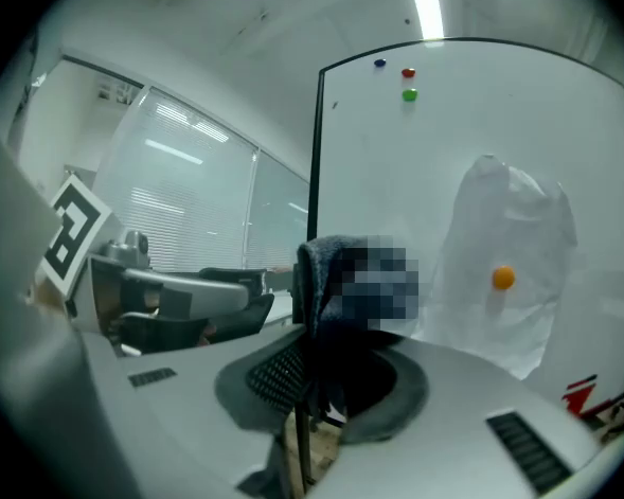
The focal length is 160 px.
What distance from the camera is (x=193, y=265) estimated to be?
3.741ft

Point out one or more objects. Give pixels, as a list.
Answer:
- cloth (317, 266)

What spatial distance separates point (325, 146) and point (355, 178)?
0.11 meters

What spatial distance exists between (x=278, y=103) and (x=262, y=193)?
54.03 inches

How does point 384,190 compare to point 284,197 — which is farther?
point 284,197

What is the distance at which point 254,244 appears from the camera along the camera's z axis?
5.406 ft

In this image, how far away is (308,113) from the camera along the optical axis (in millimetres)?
2296

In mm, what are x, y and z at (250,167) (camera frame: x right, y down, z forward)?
(-666, -867, 1560)

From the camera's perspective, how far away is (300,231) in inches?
90.13

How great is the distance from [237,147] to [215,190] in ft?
1.74

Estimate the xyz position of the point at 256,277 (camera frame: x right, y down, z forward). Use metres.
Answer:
(-0.240, 0.120, 0.677)

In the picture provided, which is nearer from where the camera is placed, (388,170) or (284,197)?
(388,170)

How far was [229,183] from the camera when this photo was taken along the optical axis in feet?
4.52

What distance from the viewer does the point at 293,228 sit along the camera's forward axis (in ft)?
7.11

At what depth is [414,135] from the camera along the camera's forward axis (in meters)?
0.20

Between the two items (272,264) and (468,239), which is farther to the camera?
(272,264)

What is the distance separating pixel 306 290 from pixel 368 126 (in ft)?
1.09

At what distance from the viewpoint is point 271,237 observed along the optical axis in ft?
6.05
